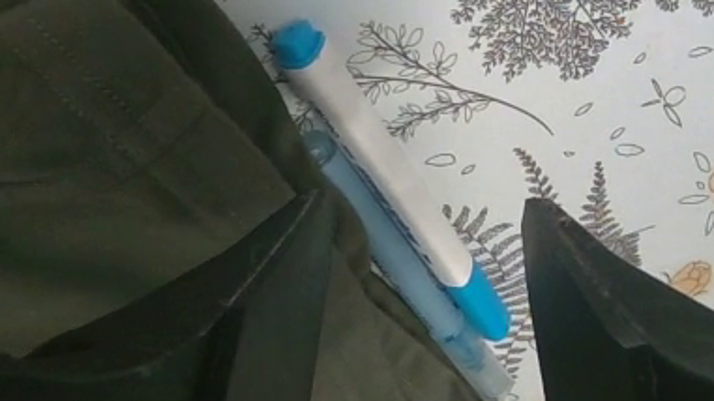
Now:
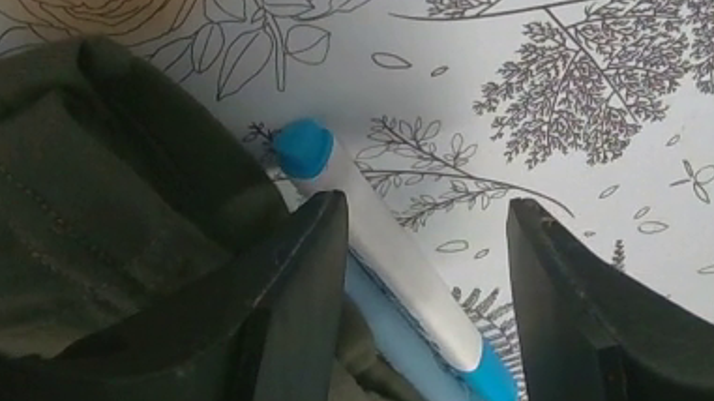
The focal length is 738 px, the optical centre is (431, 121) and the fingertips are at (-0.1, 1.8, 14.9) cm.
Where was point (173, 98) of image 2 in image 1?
out of view
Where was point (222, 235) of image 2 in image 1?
[228, 108]
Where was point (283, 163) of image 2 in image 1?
[282, 58]
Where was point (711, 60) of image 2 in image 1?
out of view
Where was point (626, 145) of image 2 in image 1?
[596, 61]
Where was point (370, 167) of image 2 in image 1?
[360, 73]
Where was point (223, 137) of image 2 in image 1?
[229, 29]
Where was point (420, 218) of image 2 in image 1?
[409, 128]
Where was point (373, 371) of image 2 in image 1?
[371, 285]
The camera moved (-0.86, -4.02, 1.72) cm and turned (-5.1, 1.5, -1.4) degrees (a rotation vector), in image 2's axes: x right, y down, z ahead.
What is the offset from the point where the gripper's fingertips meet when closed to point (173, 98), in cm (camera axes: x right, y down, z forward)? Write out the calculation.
Same point in image 1: out of view, so can't triangulate
Depth by eye ~ 13.5 cm
Right of the camera = (x - centre x) * depth / focal length = (173 - 431) * 13.5 / 738 = -4.7 cm
Down from the camera = (y - centre y) * depth / focal length = (98 - 121) * 13.5 / 738 = -0.4 cm
Offset = (right, down, depth) - fingertips = (-4.7, -0.4, 13.5) - (-0.1, 1.8, 14.9) = (-4.6, -2.2, -1.4) cm
Would the fingertips close on that exact spot? no
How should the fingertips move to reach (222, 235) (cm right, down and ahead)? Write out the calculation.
Same point in image 1: (228, 108)
Lens distortion: small
Without the rotation = (228, 108) rotated by (5.1, -1.5, 1.4) degrees = (207, 36)
Parallax in y = 36 - 235 = -199 px
Pixels from centre = 36 - 121 = -85 px
Depth = (focal length * move down - pixels from centre * move ahead) / parallax = (738 * (-4.02) - (-85) * 1.72) / (-199) = (-2966.76 - (-146.2)) / (-199) = -2820.56 / (-199) = 14.2 cm
Right of the camera = (x - centre x) * depth / focal length = (222 - 431) * 14.2 / 738 = -4.0 cm
Down from the camera = (y - centre y) * depth / focal length = (235 - 121) * 14.2 / 738 = 2.2 cm
Offset = (right, down, depth) - fingertips = (-4.0, 2.2, 14.2) - (-0.1, 1.8, 14.9) = (-3.9, 0.4, -0.7) cm
Would the fingertips close on that exact spot? maybe
